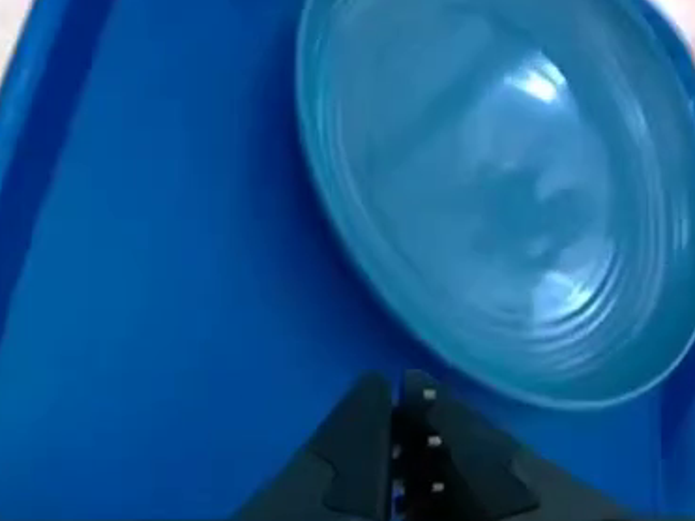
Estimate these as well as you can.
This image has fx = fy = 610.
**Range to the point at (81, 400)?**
20.6 centimetres

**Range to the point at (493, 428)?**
7.8 centimetres

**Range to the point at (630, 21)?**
35.5 centimetres

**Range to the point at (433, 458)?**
7.7 centimetres

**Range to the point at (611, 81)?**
36.0 centimetres

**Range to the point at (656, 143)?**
36.2 centimetres

